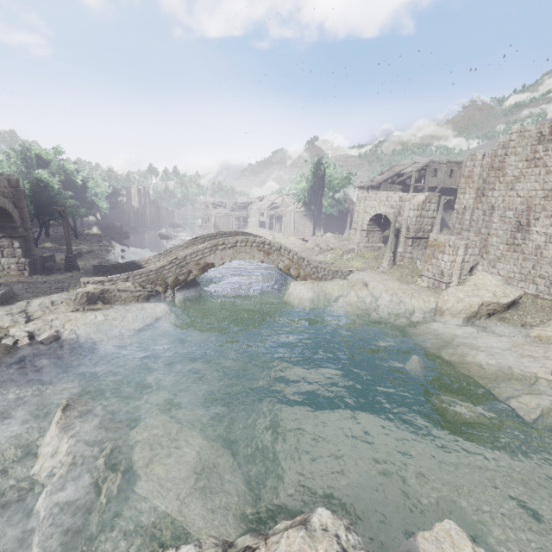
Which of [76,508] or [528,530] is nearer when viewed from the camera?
[76,508]

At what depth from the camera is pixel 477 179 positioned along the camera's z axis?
744 inches

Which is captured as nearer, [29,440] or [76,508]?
[76,508]

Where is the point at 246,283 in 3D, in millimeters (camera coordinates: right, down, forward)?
(-2817, 694, 26125)

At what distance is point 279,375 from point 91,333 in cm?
906

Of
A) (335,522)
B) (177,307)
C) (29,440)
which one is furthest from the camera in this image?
(177,307)

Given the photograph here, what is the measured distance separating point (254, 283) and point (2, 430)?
17.5 metres

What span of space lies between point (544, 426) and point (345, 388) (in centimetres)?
638

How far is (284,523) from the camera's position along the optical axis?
3.98 metres

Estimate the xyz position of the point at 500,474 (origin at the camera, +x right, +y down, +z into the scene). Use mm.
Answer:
(6249, 5529, 7676)

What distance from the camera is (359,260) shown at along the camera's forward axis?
27703 mm

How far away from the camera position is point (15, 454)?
7035 millimetres

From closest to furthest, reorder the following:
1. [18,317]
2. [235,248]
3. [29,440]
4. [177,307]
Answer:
[29,440], [18,317], [177,307], [235,248]

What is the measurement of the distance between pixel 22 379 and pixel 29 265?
12.3 metres

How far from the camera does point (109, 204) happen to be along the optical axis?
60406mm

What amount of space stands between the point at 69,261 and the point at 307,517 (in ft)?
78.0

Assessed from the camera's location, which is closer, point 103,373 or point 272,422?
point 272,422

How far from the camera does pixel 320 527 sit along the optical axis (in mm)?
3492

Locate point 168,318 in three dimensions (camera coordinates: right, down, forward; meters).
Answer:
(-6.22, 2.47, 15.98)

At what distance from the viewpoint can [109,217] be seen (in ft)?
244

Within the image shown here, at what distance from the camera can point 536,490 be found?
7.22 metres

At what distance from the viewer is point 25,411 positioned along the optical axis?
8336 millimetres

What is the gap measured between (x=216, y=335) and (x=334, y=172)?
36798 mm
